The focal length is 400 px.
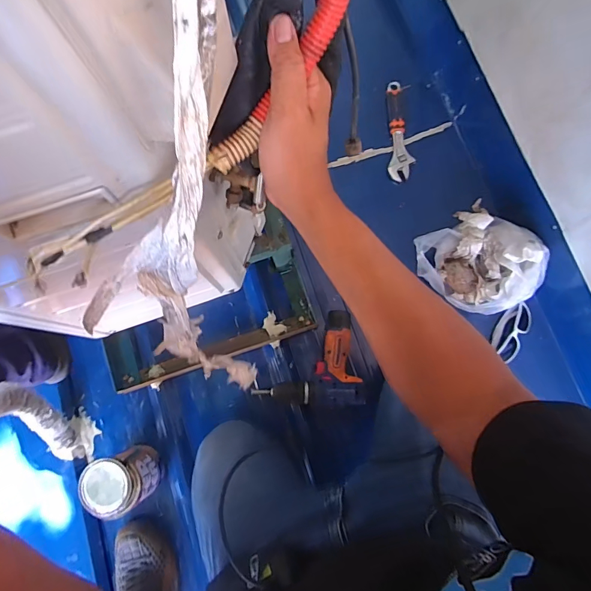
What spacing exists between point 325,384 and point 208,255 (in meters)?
0.45

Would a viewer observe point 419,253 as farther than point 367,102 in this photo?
No

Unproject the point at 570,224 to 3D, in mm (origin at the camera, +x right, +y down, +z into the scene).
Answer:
(512, -132, 746)

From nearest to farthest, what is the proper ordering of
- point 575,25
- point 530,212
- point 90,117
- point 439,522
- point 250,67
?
point 90,117
point 250,67
point 439,522
point 575,25
point 530,212

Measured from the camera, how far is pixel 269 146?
12.20 inches

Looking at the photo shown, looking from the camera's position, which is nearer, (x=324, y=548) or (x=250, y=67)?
(x=250, y=67)

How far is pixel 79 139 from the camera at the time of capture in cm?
24.5

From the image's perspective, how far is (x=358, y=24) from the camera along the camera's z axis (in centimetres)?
122.6

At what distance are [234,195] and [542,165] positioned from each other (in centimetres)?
66.2

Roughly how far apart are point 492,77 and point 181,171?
0.85m

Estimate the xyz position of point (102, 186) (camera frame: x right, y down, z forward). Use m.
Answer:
(-0.139, -0.078, 0.288)

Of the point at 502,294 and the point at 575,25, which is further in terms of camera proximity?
the point at 502,294

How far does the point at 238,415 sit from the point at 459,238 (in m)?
0.61

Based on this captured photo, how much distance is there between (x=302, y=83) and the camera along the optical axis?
0.959ft

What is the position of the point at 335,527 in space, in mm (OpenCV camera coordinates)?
(56, 321, 554)

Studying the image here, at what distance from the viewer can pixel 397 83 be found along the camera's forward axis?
3.204ft

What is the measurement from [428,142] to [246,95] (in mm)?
776

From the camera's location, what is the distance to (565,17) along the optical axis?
0.62m

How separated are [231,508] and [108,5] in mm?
697

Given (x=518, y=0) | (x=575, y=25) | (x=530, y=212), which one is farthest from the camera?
(x=530, y=212)

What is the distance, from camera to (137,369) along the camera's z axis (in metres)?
0.88

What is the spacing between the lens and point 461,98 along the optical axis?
93.5 cm

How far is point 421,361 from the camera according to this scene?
357 millimetres
